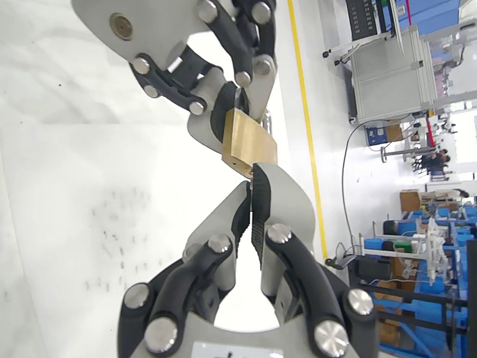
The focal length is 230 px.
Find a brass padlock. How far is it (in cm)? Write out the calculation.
Location: (248, 142)
Edges: (230, 167), (261, 125)
Span in pixels = √((261 − 230)² + (167 − 125)²) = 52 px
Real span ≈ 3.0 cm
Distance from the camera = focal length × real span / span in pixels = 230 × 3.0 / 52 = 13.3 cm
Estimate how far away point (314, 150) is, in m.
2.231
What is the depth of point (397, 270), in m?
2.603
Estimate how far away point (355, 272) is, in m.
2.190
